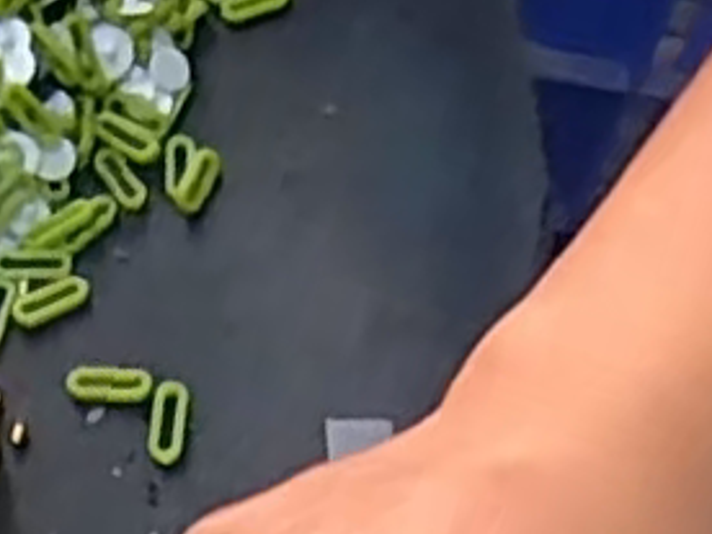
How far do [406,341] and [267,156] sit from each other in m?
0.064

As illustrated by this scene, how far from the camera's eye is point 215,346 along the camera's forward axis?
354mm

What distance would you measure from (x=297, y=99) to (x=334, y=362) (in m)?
0.082

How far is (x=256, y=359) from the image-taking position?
0.353 meters

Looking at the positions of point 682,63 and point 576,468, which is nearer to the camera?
point 576,468

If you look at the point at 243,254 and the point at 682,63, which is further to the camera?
the point at 682,63

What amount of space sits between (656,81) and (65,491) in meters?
0.268

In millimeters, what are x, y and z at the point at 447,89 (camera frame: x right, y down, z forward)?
(23, -45, 406)

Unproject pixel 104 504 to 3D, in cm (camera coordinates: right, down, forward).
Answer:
(-5.3, 5.1, 32.7)

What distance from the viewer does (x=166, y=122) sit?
38.6 cm

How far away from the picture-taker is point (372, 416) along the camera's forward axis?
1.112ft

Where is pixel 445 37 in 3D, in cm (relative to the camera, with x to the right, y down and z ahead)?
(2.3, -6.0, 41.7)

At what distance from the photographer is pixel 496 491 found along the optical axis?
0.774 ft

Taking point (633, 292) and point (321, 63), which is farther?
point (321, 63)

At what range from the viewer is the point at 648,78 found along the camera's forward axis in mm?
520

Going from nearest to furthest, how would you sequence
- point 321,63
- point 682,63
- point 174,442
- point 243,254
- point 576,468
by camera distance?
1. point 576,468
2. point 174,442
3. point 243,254
4. point 321,63
5. point 682,63

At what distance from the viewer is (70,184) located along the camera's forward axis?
14.78 inches

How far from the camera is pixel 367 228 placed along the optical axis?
376 millimetres

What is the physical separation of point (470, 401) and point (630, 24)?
0.277m

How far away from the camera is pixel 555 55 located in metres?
0.520

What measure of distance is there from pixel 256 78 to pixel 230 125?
1.8 cm

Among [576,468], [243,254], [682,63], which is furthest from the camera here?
[682,63]
